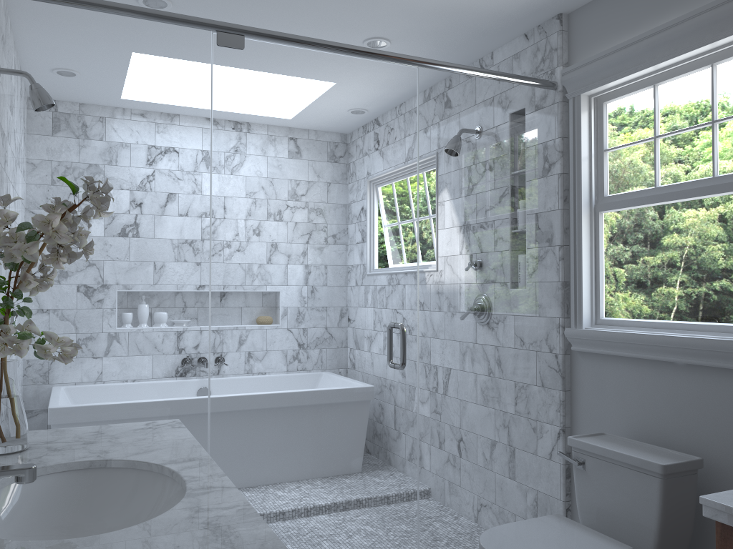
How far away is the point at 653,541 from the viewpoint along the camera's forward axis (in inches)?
82.6

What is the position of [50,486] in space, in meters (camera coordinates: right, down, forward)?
(-0.74, 0.50, 1.48)

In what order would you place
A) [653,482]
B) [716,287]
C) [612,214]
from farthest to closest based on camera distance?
[612,214] > [716,287] > [653,482]

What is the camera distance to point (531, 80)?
2.80 meters

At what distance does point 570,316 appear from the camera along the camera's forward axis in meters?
2.83

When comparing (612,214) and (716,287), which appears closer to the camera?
(716,287)

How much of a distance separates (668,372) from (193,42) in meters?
5.52

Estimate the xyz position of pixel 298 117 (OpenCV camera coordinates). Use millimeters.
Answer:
(-770, -1790, 7230)

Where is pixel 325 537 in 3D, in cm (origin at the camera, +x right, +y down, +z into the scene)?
(-29, 184, 444)

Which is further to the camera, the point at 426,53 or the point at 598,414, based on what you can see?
the point at 426,53

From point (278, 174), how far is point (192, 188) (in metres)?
0.95

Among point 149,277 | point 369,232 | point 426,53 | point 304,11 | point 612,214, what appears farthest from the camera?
point 612,214

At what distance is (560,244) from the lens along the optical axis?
2.83 m

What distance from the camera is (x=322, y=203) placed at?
280 inches

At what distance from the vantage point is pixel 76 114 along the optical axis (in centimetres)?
676

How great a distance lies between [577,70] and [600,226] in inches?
27.0

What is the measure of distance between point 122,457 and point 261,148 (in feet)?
19.4

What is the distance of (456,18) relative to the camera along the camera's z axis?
2.92 metres

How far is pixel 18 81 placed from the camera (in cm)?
621

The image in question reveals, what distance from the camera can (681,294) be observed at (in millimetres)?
13316

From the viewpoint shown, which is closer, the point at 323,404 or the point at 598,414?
the point at 598,414

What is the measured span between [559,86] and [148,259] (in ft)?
15.1

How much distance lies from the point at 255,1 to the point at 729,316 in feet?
41.9
